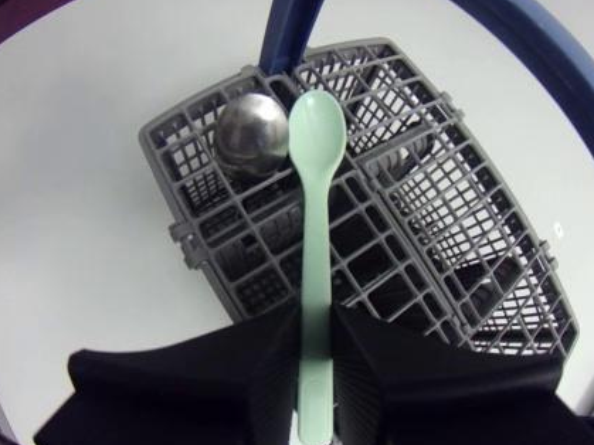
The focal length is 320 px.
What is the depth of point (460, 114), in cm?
15.5
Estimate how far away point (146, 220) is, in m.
0.223
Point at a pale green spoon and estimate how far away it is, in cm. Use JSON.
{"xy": [314, 143], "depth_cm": 12.1}
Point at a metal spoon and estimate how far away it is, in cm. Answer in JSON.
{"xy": [251, 129], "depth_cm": 10.4}
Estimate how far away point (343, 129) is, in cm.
12.3
